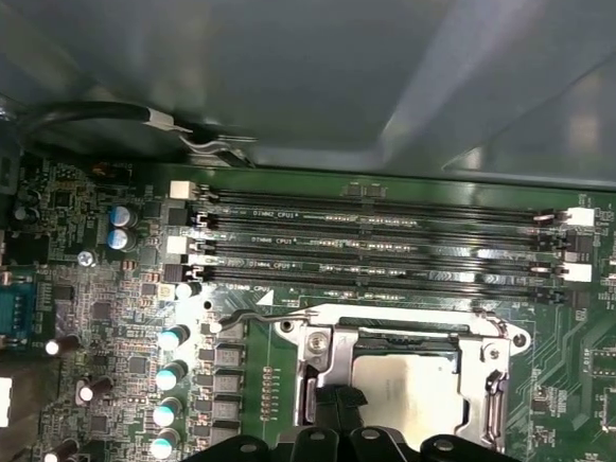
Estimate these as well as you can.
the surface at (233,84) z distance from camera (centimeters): 10.4
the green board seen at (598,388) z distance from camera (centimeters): 16.7
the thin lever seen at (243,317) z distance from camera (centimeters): 16.7
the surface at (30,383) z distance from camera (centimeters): 14.9
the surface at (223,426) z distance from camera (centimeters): 16.2
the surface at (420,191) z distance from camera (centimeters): 17.0
